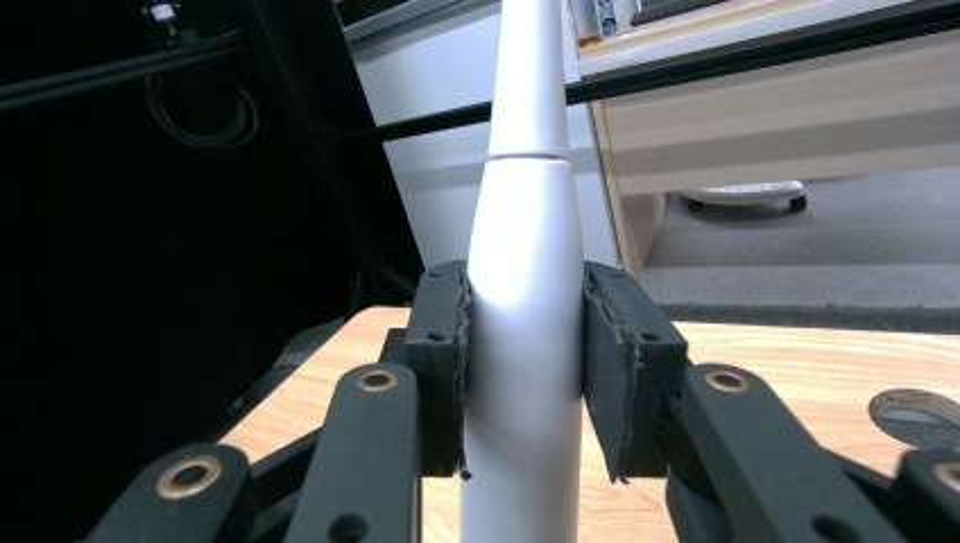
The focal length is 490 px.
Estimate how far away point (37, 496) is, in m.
0.954
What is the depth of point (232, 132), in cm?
122.4
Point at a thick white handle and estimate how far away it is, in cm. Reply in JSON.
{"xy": [524, 340], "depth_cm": 9.2}
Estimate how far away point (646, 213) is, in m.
1.660
